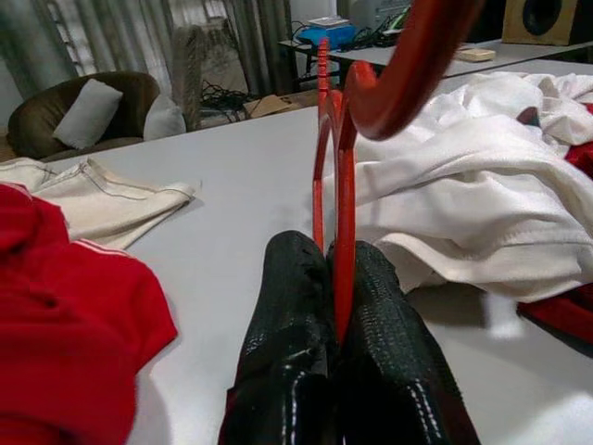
Operator: camera to the spot at pixel (205, 319) distance pls
I need it in cm. Format: JSON
Robot: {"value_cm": 26.3}
Operator: Who is nearer to the camera, the spot at pixel (222, 218) or the spot at pixel (444, 320)? Format: JSON
Robot: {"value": "spot at pixel (444, 320)"}
Operator: Please report the distance between the lens and the spot at pixel (574, 40). I need it in cm. Format: JSON
Robot: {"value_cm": 85.6}
Operator: What is the distance between the spot at pixel (103, 425) and the spot at pixel (439, 286), measured point to point, in cm? Format: JSON
Robot: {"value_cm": 20.7}
Operator: How far away does the spot at pixel (105, 364) sit from the point where this was shot, in cm? Format: JSON
Robot: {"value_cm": 18.4}
Operator: i need the depth for the spot at pixel (103, 425)
I need it in cm. Format: JSON
Robot: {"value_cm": 17.2}
